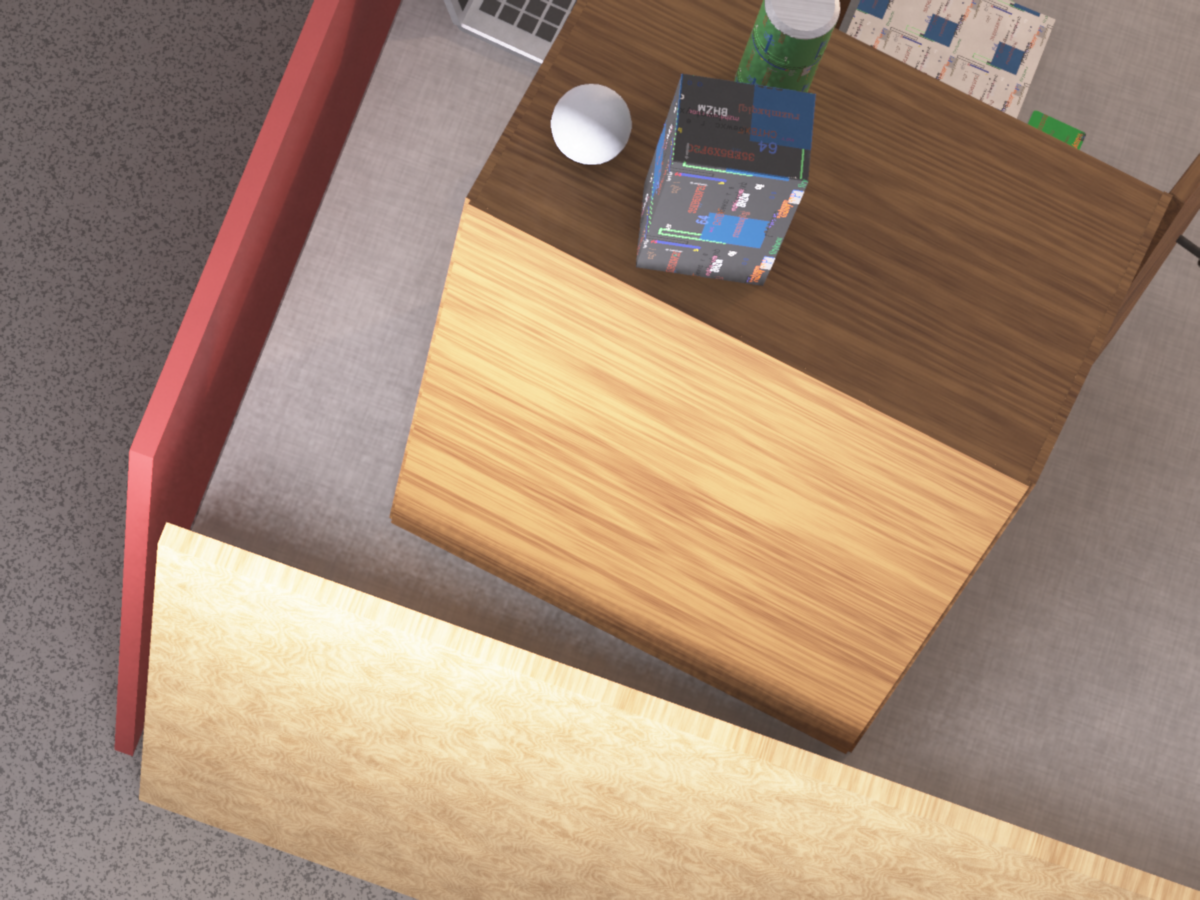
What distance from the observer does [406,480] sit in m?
3.155

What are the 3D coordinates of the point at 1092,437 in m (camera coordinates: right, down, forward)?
(0.445, -0.011, 3.378)

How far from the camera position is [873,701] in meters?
3.103

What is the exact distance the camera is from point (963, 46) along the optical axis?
3.493 m

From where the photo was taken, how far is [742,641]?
3.122 meters

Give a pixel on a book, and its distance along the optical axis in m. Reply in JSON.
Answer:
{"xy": [961, 43], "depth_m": 3.493}

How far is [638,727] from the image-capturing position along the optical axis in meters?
3.143

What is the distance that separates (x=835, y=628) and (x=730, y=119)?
62.9 cm

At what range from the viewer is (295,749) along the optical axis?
3505 millimetres

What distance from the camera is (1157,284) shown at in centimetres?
344.3

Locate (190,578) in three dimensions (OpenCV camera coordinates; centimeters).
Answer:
(-34.7, 10.9, 316.5)

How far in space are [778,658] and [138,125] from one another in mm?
1298

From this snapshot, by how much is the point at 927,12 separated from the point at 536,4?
0.369 meters

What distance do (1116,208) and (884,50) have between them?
794 mm

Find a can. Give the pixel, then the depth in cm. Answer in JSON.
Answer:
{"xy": [788, 43], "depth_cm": 259.5}

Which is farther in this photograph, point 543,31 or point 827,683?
point 543,31

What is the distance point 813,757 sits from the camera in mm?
3123

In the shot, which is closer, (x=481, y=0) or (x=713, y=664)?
(x=713, y=664)

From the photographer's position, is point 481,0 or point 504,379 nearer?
point 504,379
